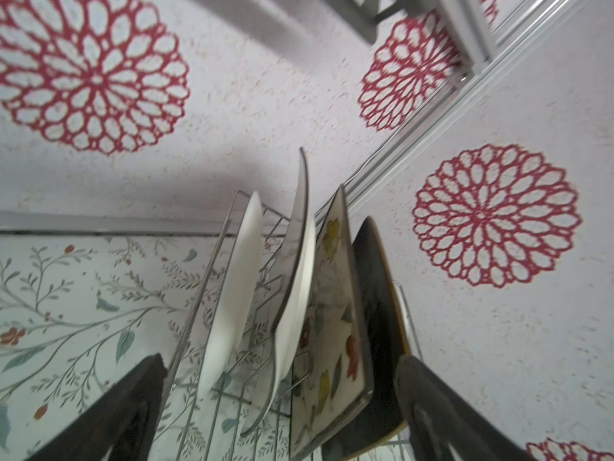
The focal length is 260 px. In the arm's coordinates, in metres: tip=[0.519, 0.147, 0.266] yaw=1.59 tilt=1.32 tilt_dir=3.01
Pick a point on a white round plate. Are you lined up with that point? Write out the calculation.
White round plate: at (235, 287)
Spot straight below the gripper: (150, 460)
Gap right in the image ~ 0.003 m
Gap up in the image ~ 0.078 m
Image right, in the arm's axes = (cos(yaw), sin(yaw)) = (cos(1.59), sin(1.59)) = (-0.019, 1.000)
Image up, in the arm's axes = (-sin(yaw), cos(yaw)) = (-1.000, -0.019)
Move = gap right * image right + gap up * image up = 0.003 * (-0.019, 1.000) + 0.078 * (-1.000, -0.019) = (-0.078, 0.002) m
Target = tip + move = (0.519, 0.147) + (-0.078, 0.002) = (0.441, 0.149) m
Length of the move = sqrt((-0.078)**2 + 0.002**2) = 0.078 m
Lined up (within 0.02 m)? 0.078 >= 0.02, so no
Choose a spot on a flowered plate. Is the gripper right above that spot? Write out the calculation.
Flowered plate: at (333, 319)
Spot straight below the gripper: (150, 460)
Gap right in the image ~ 0.111 m
Gap up in the image ~ 0.088 m
Image right, in the arm's axes = (cos(yaw), sin(yaw)) = (cos(1.59), sin(1.59)) = (-0.019, 1.000)
Image up, in the arm's axes = (-sin(yaw), cos(yaw)) = (-1.000, -0.019)
Move = gap right * image right + gap up * image up = 0.111 * (-0.019, 1.000) + 0.088 * (-1.000, -0.019) = (-0.090, 0.109) m
Target = tip + move = (0.519, 0.147) + (-0.090, 0.109) = (0.429, 0.256) m
Length of the move = sqrt((-0.090)**2 + 0.109**2) = 0.141 m
Lined up (within 0.02 m)? 0.141 >= 0.02, so no
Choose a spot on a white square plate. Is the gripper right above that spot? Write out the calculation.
White square plate: at (297, 287)
Spot straight below the gripper: (150, 460)
Gap right in the image ~ 0.025 m
Gap up in the image ~ 0.056 m
Image right, in the arm's axes = (cos(yaw), sin(yaw)) = (cos(1.59), sin(1.59)) = (-0.019, 1.000)
Image up, in the arm's axes = (-sin(yaw), cos(yaw)) = (-1.000, -0.019)
Move = gap right * image right + gap up * image up = 0.025 * (-0.019, 1.000) + 0.056 * (-1.000, -0.019) = (-0.056, 0.024) m
Target = tip + move = (0.519, 0.147) + (-0.056, 0.024) = (0.463, 0.171) m
Length of the move = sqrt((-0.056)**2 + 0.024**2) = 0.061 m
Lined up (within 0.02 m)? 0.061 >= 0.02, so no
